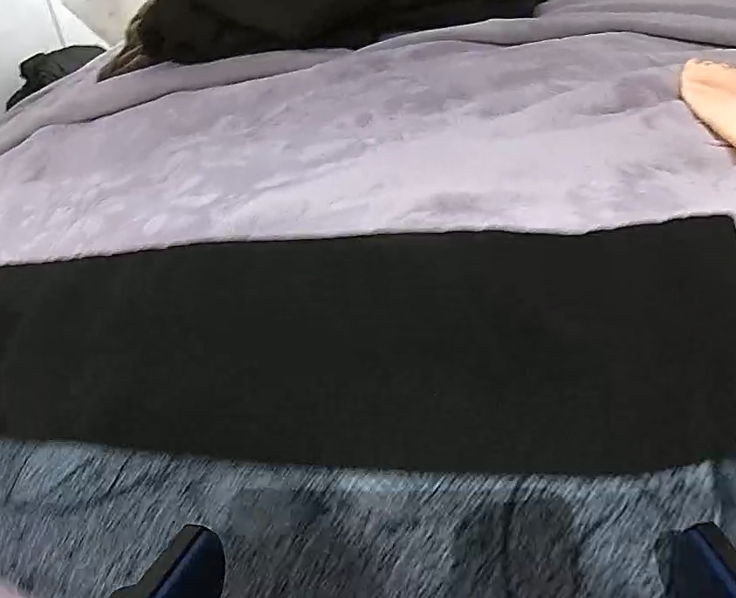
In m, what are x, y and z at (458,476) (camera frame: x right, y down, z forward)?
(0.023, 0.045, 0.131)

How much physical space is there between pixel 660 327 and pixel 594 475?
46mm

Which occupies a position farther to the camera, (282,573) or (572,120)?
(572,120)

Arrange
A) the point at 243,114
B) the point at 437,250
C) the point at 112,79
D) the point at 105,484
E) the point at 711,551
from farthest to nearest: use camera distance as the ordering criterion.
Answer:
the point at 112,79 → the point at 243,114 → the point at 437,250 → the point at 105,484 → the point at 711,551

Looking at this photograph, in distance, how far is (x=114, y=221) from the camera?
32.2 cm

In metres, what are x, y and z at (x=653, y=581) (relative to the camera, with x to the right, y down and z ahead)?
(0.063, 0.062, 0.095)

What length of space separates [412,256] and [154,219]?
0.606 feet

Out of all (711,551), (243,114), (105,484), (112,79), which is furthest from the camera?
(112,79)

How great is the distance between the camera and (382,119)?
355mm

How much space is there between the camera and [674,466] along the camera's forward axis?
109 mm

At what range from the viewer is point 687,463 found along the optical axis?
0.353 feet

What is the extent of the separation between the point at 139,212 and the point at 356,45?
12.28 inches

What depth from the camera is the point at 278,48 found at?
0.520m

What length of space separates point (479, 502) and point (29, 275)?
28.9 centimetres

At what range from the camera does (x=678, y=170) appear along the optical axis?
0.798 ft

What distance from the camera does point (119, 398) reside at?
7.05 inches

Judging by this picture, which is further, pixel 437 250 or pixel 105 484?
pixel 437 250

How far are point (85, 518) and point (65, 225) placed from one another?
265 mm

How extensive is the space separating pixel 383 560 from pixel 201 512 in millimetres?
55

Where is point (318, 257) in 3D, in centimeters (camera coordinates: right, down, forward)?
(-1.9, -1.6, 20.1)

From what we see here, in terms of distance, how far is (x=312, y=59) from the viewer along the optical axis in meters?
0.491

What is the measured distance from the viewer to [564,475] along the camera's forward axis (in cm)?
12.1

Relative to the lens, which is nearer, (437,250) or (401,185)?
(437,250)
